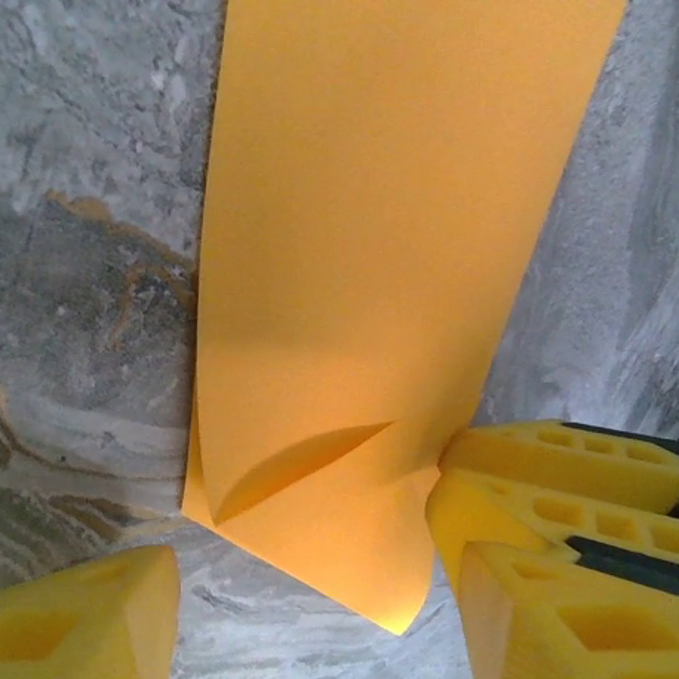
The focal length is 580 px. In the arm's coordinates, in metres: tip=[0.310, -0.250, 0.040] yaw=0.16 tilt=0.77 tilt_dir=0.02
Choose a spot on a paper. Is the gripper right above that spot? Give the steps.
Paper: pixel (395, 137)
Going straight down, the gripper lands at: (227, 498)
Offset right in the picture ≈ 0.039 m
Offset up in the picture ≈ 0.060 m
Picture right, in the arm's axes = (cos(yaw), sin(yaw)) = (cos(0.16), sin(0.16)) = (0.987, 0.159)
Picture up, in the arm's axes = (-sin(yaw), cos(yaw)) = (-0.159, 0.987)
Move = offset right × picture right + offset up × picture up = 0.039 × (0.987, 0.159) + 0.060 × (-0.159, 0.987) = (0.029, 0.065) m
New position = tip + move = (0.310, -0.250) + (0.029, 0.065) = (0.339, -0.185) m
Length of the move = √(0.029² + 0.065²) = 0.071 m
Lined up (within 0.02 m)? 0.071 ≥ 0.02, so no
